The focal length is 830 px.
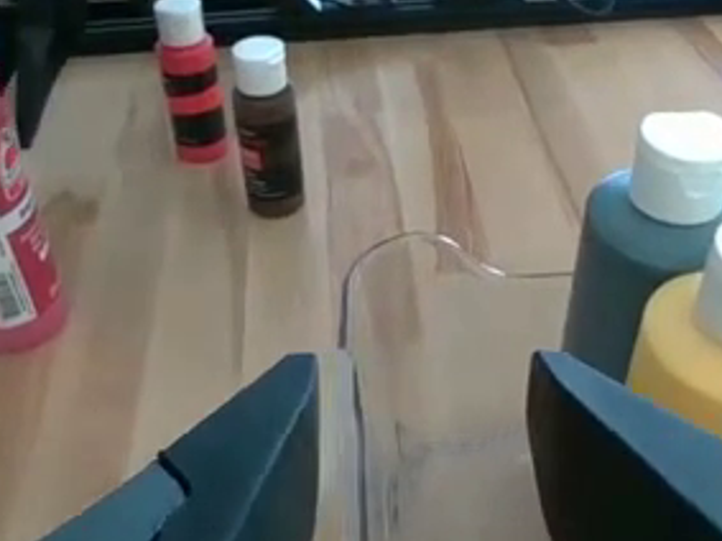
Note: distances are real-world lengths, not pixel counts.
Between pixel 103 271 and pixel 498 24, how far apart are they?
1.223ft

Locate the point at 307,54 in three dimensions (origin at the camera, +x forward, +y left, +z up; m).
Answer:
(0.630, 0.041, 0.165)

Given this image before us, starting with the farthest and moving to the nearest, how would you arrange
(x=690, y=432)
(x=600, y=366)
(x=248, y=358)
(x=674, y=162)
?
(x=248, y=358) → (x=600, y=366) → (x=674, y=162) → (x=690, y=432)

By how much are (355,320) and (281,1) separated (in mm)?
321

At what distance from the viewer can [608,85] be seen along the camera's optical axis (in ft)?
1.90

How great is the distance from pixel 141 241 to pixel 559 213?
0.24 meters

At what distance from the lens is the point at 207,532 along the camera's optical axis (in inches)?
2.45

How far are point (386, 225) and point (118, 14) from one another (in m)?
0.34

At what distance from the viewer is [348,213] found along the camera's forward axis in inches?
18.89

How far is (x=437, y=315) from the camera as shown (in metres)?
0.41

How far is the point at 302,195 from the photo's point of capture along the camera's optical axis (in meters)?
0.48

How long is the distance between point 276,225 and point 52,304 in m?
0.13

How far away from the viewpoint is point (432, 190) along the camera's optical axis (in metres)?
0.49

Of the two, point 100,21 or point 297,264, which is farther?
point 100,21

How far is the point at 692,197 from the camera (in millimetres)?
226

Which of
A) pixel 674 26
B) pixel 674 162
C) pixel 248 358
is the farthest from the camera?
pixel 674 26

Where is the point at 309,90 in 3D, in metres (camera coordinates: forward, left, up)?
(0.589, 0.036, 0.128)

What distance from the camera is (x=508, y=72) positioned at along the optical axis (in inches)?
23.48

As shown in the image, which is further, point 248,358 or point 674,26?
point 674,26

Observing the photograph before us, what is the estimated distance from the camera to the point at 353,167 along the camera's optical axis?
514 mm

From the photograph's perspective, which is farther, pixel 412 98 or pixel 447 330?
pixel 412 98

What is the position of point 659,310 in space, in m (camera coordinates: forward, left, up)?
(0.212, -0.076, -0.010)

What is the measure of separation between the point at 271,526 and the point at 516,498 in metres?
0.28
